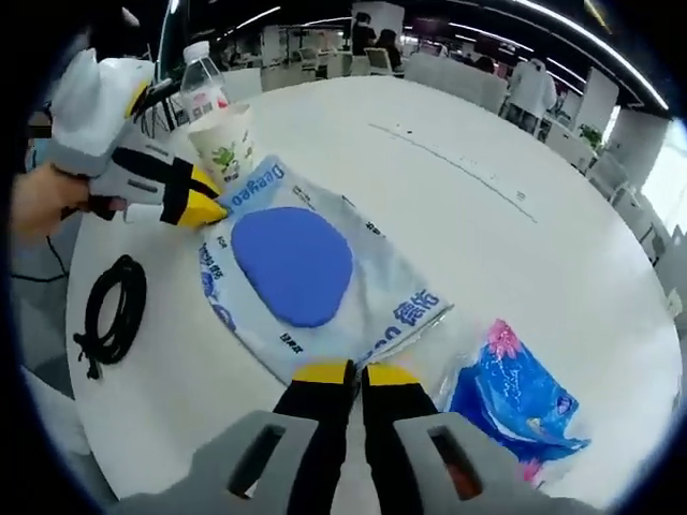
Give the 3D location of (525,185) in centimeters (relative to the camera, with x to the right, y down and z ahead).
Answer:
(27.2, -12.0, 27.0)

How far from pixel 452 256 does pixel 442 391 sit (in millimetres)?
113

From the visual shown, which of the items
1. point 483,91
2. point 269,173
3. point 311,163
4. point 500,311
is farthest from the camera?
point 483,91

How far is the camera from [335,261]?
153 millimetres

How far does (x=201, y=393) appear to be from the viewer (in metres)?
0.102

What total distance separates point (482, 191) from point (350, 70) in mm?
4098

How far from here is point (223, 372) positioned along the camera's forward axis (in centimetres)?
11.3

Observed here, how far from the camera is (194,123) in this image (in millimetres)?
159

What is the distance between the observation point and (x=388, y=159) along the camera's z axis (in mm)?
258

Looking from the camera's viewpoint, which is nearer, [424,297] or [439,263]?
[424,297]

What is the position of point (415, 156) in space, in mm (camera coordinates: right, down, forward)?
(81, -138, 269)

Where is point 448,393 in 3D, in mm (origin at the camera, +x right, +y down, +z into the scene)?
(47, 67, 92)

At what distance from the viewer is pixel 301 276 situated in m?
0.144

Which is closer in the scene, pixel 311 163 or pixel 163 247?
pixel 163 247

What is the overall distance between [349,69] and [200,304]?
4289 mm

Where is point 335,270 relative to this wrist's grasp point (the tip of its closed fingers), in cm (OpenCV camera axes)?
(-2.4, -4.8, 2.1)

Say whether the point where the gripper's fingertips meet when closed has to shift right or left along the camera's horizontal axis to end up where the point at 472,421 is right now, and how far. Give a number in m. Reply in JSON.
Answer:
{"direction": "right", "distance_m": 0.055}

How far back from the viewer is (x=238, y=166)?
7.64 inches

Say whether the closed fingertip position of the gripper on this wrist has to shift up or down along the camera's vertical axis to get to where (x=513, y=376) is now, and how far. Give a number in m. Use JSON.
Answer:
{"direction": "down", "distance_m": 0.023}

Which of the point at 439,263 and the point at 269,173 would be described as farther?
the point at 269,173

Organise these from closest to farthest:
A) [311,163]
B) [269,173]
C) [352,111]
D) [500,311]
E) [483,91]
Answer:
1. [500,311]
2. [269,173]
3. [311,163]
4. [352,111]
5. [483,91]

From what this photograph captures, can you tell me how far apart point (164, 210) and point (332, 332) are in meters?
0.150

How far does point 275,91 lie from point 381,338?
27.63 inches

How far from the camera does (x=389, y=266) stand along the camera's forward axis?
0.499 ft

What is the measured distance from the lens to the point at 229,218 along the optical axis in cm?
17.6

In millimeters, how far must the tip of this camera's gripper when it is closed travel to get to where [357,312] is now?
26

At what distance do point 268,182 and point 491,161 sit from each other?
1.096 ft
